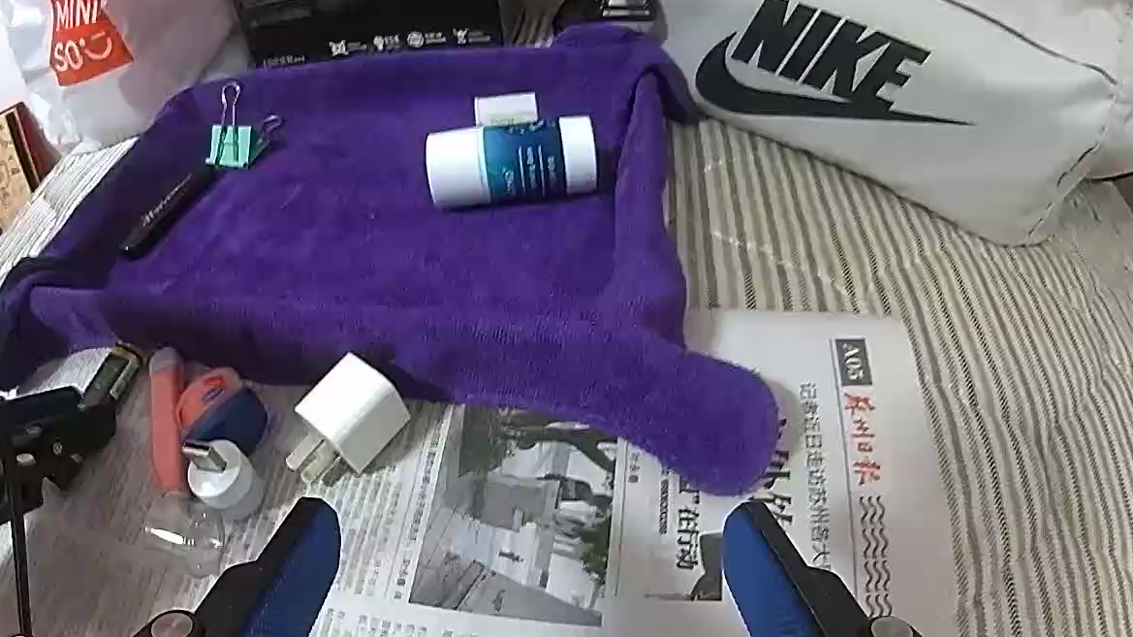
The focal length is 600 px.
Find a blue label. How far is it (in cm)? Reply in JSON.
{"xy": [521, 156], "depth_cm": 25.1}
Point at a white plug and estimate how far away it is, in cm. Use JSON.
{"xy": [355, 410], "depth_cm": 19.0}
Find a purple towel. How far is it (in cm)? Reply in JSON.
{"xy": [306, 257], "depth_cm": 27.0}
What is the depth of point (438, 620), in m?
0.169
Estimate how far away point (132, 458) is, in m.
0.215
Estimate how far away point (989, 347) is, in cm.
20.5
